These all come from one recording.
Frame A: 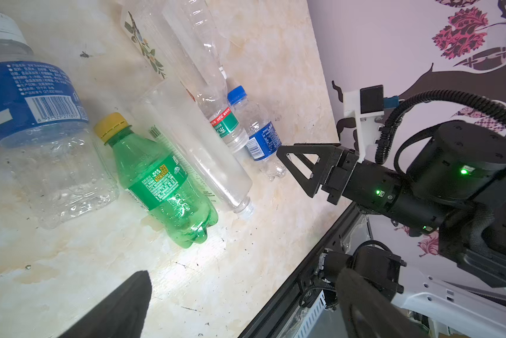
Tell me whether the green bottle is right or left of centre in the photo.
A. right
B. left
B
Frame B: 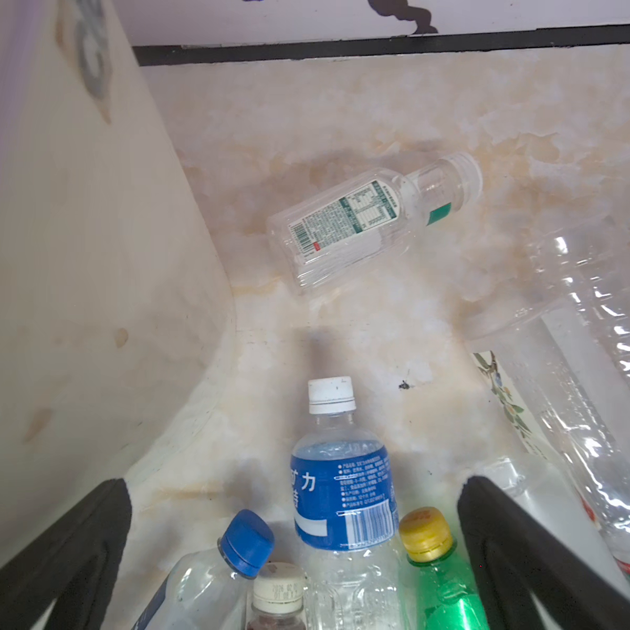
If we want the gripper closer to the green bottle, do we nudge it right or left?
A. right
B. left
A
